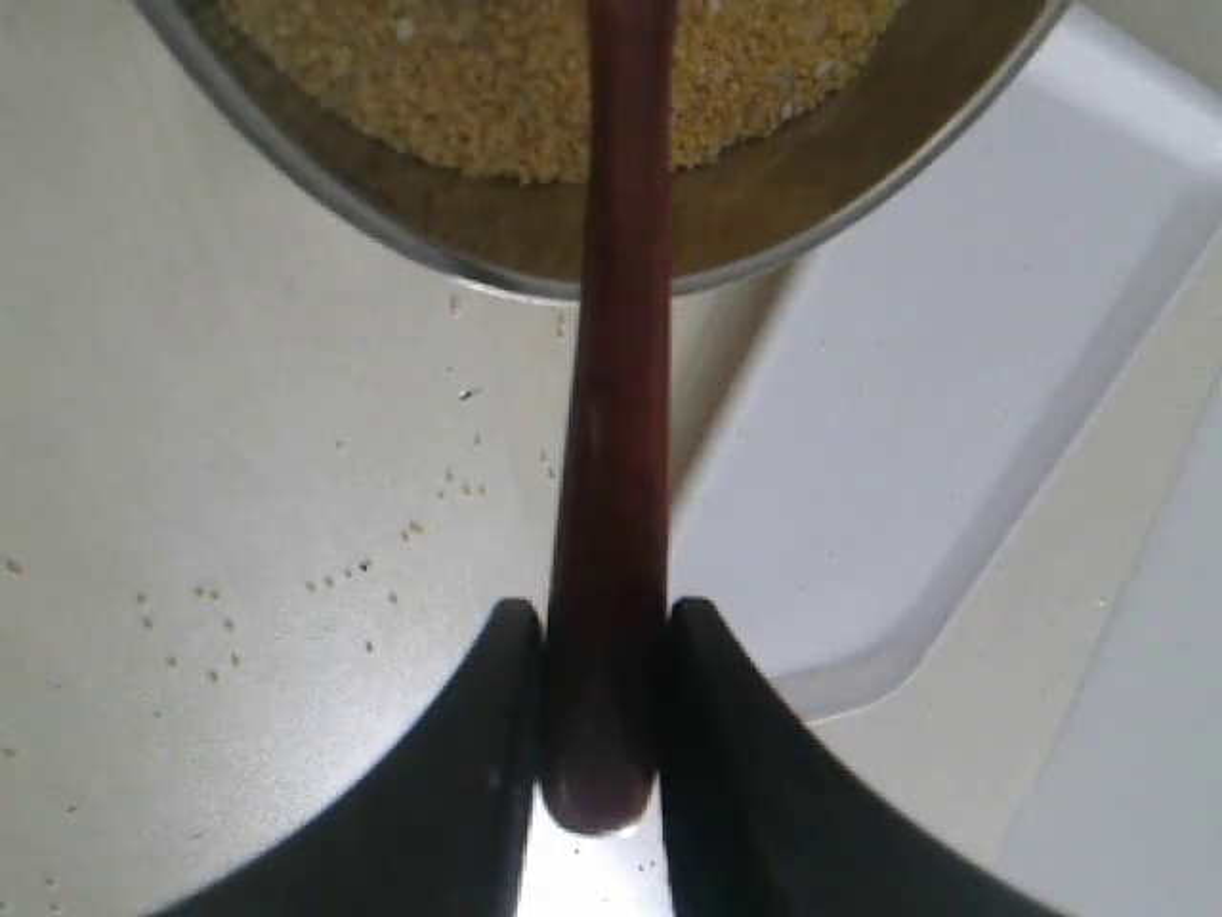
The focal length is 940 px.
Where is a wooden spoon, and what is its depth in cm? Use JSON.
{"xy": [608, 564], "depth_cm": 10.5}
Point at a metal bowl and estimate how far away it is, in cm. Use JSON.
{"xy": [783, 191], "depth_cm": 13.8}
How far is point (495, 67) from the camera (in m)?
0.121
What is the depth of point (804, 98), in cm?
14.4
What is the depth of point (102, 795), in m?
0.213
